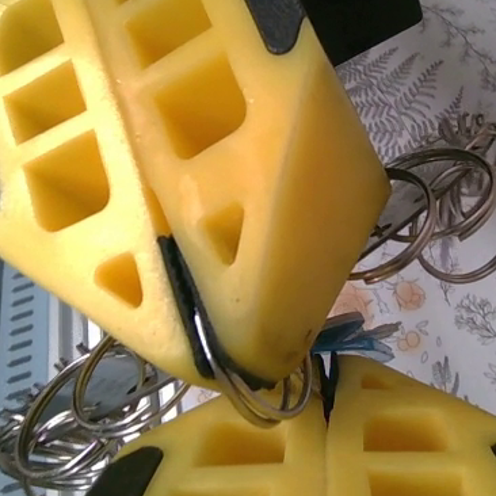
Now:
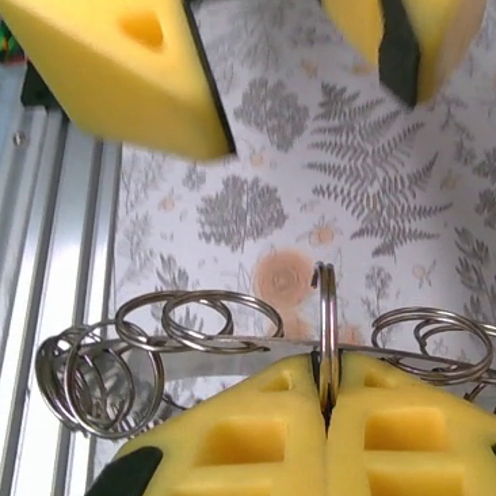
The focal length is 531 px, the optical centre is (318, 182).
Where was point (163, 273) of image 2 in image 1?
hidden
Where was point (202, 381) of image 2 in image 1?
hidden
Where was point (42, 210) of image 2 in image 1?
hidden
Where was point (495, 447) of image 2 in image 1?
on the gripper
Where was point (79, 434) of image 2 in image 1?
hidden
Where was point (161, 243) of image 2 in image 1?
hidden
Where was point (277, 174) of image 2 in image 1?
hidden
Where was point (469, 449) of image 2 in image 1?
on the gripper
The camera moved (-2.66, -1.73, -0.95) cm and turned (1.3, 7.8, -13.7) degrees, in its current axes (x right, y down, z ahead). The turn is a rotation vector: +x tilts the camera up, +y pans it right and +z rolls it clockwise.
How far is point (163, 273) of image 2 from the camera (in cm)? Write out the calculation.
Match in image 1: hidden, so can't triangulate
Depth by eye ≈ 35.1 cm
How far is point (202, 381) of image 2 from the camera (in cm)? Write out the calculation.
Match in image 1: hidden, so can't triangulate
Depth by eye ≈ 31.3 cm
